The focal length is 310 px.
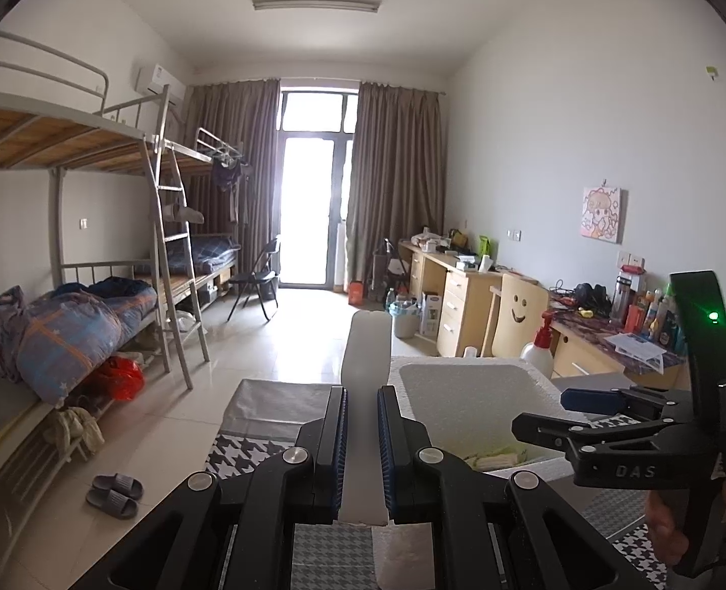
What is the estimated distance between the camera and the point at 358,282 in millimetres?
3509

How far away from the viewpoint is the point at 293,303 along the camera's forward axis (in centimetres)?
338.4

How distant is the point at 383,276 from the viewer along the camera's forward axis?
3408 mm

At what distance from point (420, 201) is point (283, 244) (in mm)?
1794

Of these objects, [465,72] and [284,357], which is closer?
[284,357]

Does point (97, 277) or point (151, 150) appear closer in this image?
point (151, 150)

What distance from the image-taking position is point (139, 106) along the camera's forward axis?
1289 mm

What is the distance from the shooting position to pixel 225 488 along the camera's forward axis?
0.061 m

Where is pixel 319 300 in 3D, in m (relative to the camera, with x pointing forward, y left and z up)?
(3.550, 0.500, -0.063)

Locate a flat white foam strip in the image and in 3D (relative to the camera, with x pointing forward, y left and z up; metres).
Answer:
(367, 363), at (0.139, -0.002, -0.031)

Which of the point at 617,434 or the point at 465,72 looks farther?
the point at 465,72

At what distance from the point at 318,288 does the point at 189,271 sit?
2280mm

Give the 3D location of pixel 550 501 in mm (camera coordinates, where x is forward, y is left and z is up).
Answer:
(48, -42, -45)

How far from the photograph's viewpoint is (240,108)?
122.93 inches

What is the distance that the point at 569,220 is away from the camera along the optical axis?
1.581 metres

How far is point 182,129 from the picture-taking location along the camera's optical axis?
306.8 cm

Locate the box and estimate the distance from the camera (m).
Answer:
(465,398), 0.297 m

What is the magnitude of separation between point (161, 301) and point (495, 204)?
270.4cm

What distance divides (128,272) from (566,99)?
3.485 metres
